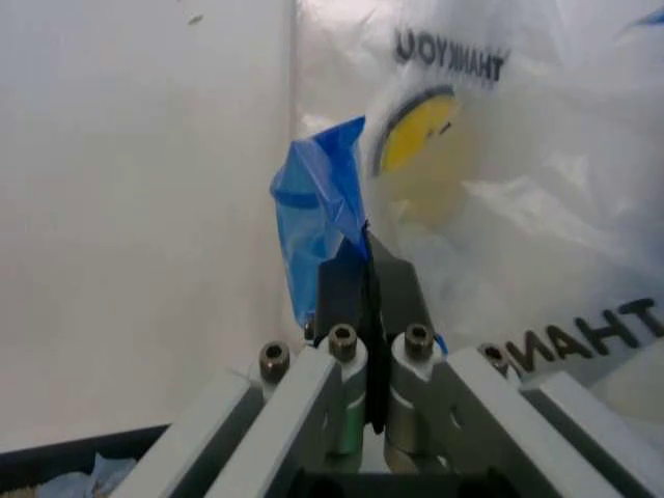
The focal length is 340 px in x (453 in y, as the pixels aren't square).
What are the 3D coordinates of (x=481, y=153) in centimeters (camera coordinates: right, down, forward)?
(17.9, -8.7, 39.9)

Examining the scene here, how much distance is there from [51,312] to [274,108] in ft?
0.946

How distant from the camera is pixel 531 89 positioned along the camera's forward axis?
389 mm

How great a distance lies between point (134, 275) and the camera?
0.367 metres

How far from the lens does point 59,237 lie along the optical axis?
32.7cm

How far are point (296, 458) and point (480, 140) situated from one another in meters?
0.394

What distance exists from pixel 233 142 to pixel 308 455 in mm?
309

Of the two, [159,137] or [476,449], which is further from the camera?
[159,137]

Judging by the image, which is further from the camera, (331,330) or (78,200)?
(78,200)

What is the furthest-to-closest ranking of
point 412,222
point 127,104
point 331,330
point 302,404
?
point 412,222 → point 127,104 → point 331,330 → point 302,404

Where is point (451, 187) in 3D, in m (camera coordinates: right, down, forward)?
(0.138, -0.055, 0.386)

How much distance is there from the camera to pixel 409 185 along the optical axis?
34.2cm

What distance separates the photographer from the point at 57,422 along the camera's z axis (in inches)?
16.43

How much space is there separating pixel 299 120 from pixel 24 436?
0.443m

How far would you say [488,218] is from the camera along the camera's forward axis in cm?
43.2

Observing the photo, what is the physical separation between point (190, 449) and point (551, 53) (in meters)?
0.463

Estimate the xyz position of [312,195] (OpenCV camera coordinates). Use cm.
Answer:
(-0.7, -1.6, 12.8)

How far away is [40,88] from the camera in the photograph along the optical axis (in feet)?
0.903

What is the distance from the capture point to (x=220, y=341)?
439 mm

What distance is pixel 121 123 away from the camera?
30.3cm

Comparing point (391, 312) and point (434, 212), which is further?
point (434, 212)

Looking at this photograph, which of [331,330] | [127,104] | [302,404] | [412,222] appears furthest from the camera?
[412,222]

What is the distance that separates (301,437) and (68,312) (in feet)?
1.342
